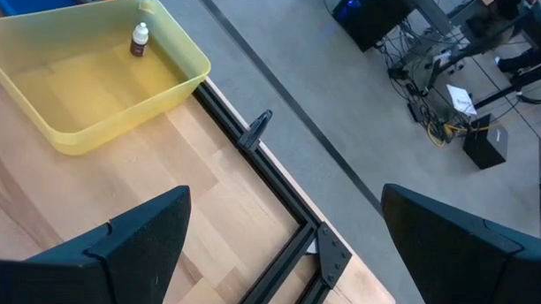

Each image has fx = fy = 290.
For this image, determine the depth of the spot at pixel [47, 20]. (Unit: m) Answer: Depth: 0.27 m.
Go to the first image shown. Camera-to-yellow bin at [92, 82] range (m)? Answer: 0.33 m from the camera.
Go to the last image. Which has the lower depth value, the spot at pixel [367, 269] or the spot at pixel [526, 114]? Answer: The spot at pixel [367, 269] is closer.
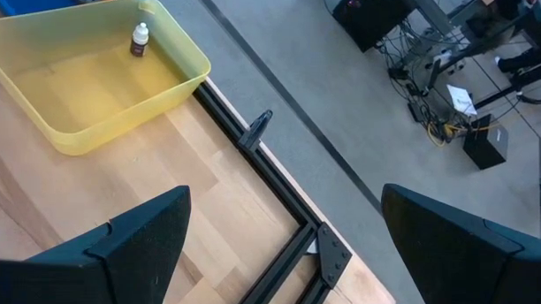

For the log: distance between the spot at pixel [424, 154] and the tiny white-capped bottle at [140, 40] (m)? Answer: Straight line: 2.31 m.
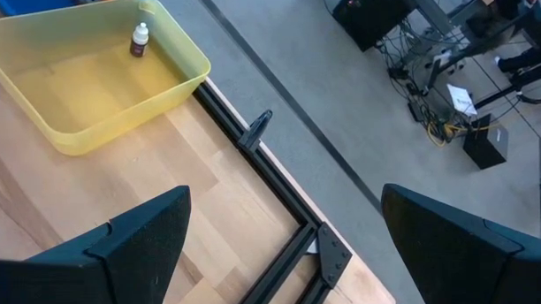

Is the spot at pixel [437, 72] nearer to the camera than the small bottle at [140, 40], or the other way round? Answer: The small bottle at [140, 40], by the look of it.
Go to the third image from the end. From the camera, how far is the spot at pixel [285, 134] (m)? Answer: Depth: 1.60 m.
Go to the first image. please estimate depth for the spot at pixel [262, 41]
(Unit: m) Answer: Estimated at 1.86 m.
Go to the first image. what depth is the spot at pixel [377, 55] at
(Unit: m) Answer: Depth: 2.56 m.
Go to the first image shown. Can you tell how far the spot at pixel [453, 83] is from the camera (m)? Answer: Depth: 3.02 m.
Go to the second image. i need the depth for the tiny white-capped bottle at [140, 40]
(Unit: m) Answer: I'd say 0.35 m.
